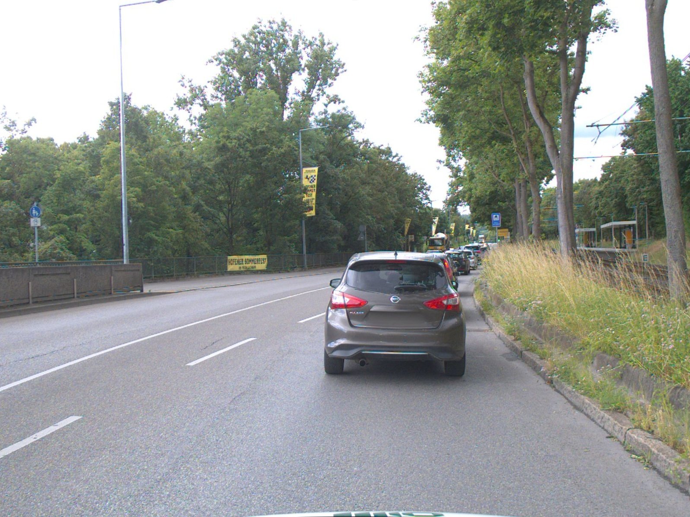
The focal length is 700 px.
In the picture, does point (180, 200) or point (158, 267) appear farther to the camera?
point (180, 200)

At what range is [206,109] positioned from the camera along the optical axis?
70.4 meters

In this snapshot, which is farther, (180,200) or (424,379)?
(180,200)

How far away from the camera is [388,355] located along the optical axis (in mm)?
8098

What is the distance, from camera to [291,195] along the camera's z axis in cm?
4921

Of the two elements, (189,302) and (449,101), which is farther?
(449,101)

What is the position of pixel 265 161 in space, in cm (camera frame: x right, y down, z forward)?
(-559, -655, 4923)

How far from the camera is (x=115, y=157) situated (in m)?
36.0

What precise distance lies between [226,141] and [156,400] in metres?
43.4

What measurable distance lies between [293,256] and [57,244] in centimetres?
2223

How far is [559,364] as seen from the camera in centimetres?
812

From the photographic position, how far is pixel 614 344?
25.6 ft

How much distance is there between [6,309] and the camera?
16.4 metres

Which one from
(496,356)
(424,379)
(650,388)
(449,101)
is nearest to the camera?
(650,388)

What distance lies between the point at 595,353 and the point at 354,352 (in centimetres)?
269

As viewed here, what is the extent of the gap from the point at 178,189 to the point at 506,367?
114 ft

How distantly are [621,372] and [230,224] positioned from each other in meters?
44.4

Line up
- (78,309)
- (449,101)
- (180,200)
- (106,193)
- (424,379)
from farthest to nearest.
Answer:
(180,200) > (106,193) > (449,101) > (78,309) > (424,379)

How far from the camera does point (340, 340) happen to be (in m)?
8.25

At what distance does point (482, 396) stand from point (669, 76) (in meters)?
5.09

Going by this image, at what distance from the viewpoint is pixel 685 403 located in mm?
5374

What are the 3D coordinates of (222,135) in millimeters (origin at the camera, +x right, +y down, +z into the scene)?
(-9958, -9528, 56699)

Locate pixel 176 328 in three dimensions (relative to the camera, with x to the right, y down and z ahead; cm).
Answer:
(-334, 133, 1383)
